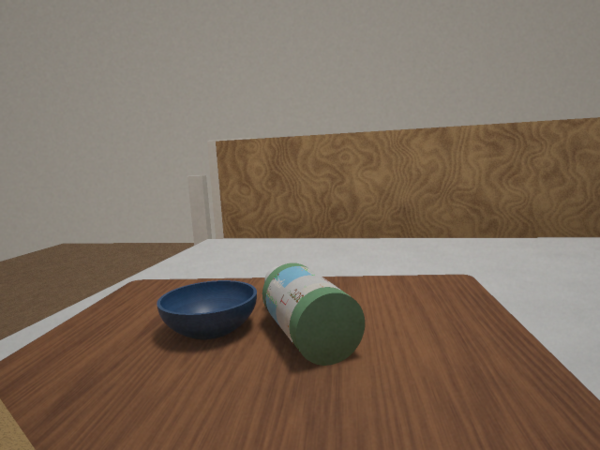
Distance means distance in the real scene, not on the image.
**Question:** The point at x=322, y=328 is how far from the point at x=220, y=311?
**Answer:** approximately 0.09 m

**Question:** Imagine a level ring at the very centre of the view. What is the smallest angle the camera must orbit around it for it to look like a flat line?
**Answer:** approximately 10°

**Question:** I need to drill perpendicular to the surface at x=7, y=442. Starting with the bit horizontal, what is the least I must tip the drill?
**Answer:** approximately 60°

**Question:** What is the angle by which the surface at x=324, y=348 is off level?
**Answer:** approximately 90°

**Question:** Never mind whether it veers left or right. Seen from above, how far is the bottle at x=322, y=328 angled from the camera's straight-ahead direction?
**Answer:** approximately 20°

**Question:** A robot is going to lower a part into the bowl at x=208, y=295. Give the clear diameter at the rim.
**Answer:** approximately 0.09 m

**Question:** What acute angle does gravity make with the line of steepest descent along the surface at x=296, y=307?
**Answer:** approximately 38°

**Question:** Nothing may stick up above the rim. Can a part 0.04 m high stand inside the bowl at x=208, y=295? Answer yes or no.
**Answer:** no

